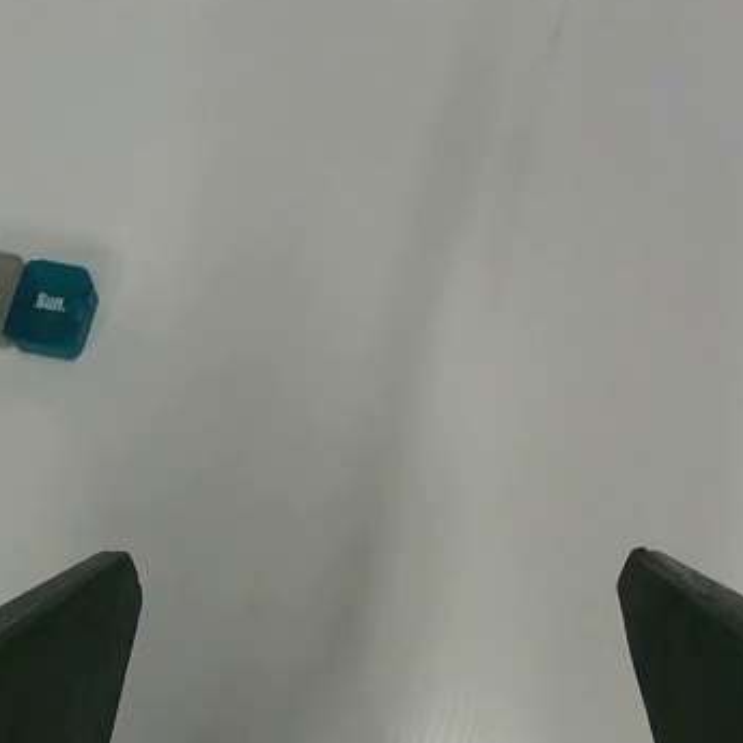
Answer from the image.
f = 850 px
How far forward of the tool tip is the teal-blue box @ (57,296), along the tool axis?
20.2cm

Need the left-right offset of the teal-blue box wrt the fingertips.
left by 13.8cm

